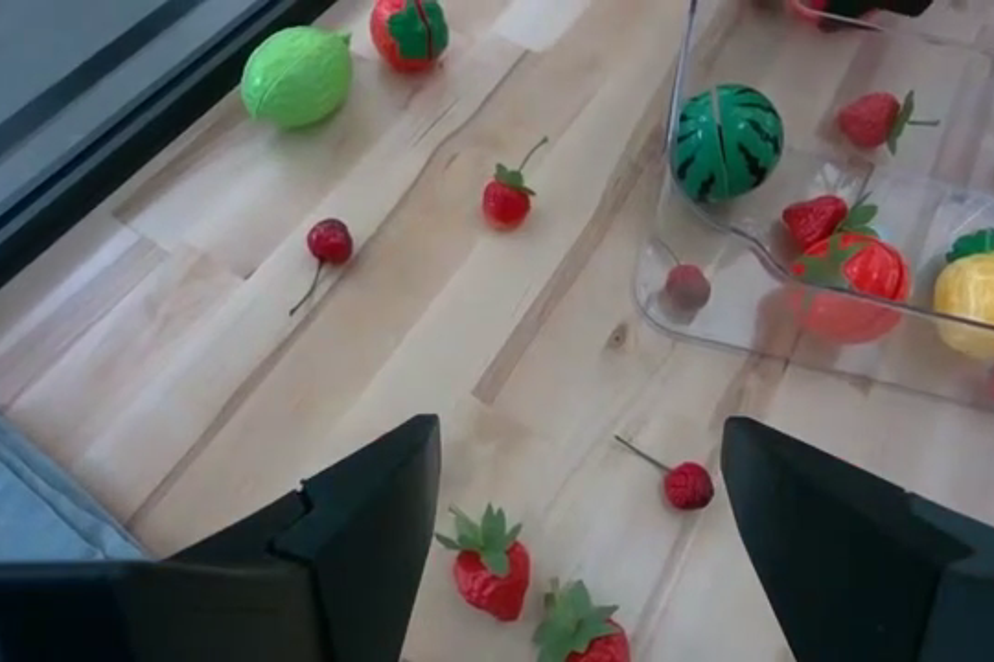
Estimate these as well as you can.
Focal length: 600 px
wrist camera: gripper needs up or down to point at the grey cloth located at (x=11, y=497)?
Down
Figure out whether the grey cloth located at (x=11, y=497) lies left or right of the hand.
Left
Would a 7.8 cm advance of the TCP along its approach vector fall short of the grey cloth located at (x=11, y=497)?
Yes
